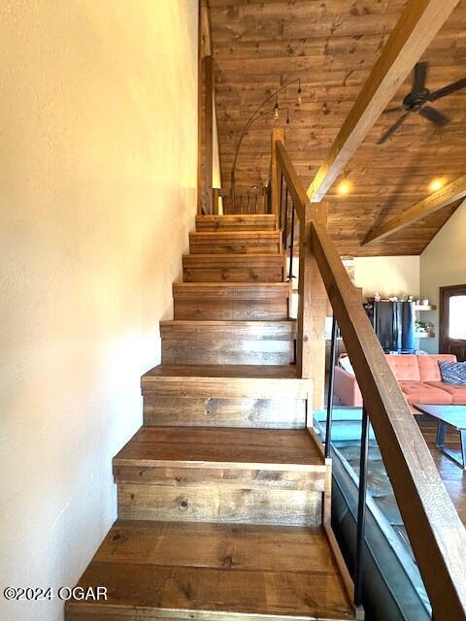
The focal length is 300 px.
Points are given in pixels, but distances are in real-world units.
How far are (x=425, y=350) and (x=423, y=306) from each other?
110 cm

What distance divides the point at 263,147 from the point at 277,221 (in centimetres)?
299

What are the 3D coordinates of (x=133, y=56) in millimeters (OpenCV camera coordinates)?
(-435, -1109, 1327)

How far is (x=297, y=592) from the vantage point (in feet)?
2.76

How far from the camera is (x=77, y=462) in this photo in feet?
2.89

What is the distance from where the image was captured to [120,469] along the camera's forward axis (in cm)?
109

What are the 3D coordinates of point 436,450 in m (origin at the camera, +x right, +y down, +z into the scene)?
(2.06, 1.42, 3.08)

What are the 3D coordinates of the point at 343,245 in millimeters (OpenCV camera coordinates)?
(2603, -1548, 7180)

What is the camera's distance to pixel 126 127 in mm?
1231

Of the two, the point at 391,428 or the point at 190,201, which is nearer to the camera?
the point at 391,428

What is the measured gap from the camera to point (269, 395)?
135cm

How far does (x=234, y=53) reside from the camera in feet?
13.3

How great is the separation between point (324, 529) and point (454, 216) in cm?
732

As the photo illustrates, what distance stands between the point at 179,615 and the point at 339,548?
51 cm

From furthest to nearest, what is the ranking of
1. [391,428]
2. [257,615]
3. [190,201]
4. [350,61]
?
[350,61] > [190,201] > [257,615] > [391,428]

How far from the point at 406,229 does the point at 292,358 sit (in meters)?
6.62

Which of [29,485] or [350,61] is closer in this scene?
[29,485]

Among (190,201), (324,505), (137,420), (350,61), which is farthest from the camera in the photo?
(350,61)

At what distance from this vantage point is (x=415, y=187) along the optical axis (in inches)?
223

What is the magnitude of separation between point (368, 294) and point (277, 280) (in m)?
6.14

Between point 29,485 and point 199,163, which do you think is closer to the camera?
point 29,485

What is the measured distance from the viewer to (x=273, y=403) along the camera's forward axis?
53.1 inches

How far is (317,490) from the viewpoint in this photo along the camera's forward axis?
1062 millimetres
